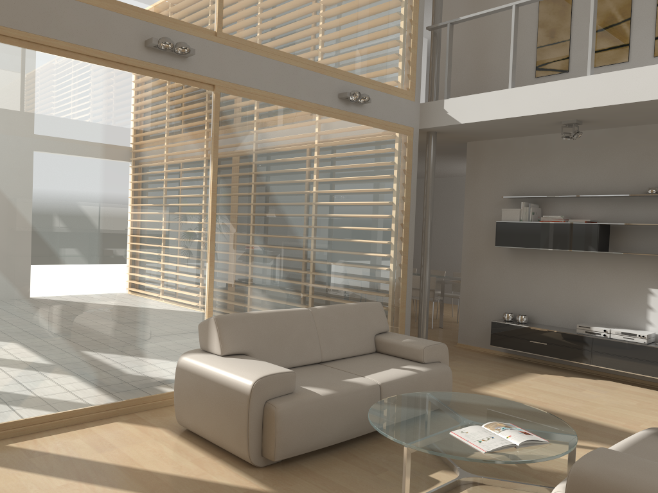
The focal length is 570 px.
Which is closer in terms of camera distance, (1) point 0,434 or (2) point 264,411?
(2) point 264,411

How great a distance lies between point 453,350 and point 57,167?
5176mm

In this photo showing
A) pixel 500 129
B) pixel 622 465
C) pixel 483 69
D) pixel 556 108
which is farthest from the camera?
pixel 483 69

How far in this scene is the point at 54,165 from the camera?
3945 millimetres

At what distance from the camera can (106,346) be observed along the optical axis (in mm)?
4258

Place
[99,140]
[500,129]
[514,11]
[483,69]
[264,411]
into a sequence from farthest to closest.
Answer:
[483,69] > [500,129] > [514,11] > [99,140] > [264,411]

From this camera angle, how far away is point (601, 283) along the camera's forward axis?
624 centimetres

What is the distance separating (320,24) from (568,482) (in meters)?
4.62

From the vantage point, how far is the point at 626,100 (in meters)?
5.04

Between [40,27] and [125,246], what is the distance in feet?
5.24

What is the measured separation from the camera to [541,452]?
2.94 metres

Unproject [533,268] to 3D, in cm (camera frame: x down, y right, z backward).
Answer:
(26, 244, -681)

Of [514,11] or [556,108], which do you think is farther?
[514,11]

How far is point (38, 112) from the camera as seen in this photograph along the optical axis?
385cm

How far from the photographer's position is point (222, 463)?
3541 mm

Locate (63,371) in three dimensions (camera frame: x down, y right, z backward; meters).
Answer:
(0.89, -1.89, -4.05)

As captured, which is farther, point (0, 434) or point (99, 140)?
point (99, 140)

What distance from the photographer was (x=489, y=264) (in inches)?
284

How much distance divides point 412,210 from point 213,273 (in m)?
2.76

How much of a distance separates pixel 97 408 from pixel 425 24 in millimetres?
9090

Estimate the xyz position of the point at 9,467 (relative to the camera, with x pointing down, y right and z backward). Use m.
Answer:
(1.30, -1.88, -3.36)

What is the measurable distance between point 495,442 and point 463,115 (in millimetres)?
4132

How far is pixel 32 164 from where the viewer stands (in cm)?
385
